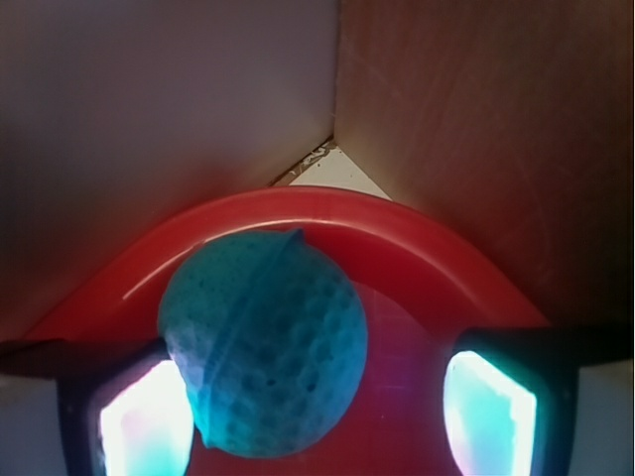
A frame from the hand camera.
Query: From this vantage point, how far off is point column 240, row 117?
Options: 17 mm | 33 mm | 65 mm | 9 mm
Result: 65 mm
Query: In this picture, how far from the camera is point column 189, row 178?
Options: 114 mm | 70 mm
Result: 70 mm
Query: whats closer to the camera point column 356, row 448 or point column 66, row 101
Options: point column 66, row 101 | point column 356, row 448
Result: point column 66, row 101
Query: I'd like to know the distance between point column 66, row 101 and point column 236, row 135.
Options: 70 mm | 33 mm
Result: 33 mm
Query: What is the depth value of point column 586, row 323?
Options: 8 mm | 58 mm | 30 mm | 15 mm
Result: 58 mm
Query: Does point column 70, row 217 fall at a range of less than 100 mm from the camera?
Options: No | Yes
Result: Yes
